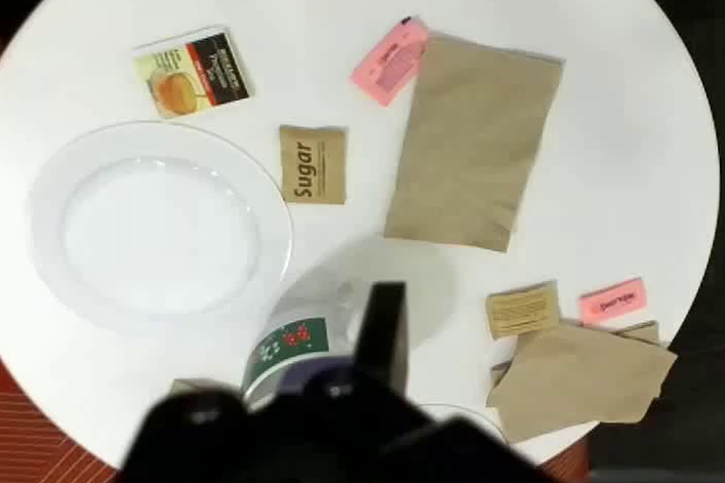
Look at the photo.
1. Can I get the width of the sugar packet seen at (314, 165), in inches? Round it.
2
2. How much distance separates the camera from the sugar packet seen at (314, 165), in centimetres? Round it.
56
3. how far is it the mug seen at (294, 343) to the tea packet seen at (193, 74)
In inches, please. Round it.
8
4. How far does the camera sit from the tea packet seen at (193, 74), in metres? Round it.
0.51
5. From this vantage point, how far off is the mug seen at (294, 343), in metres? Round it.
0.56
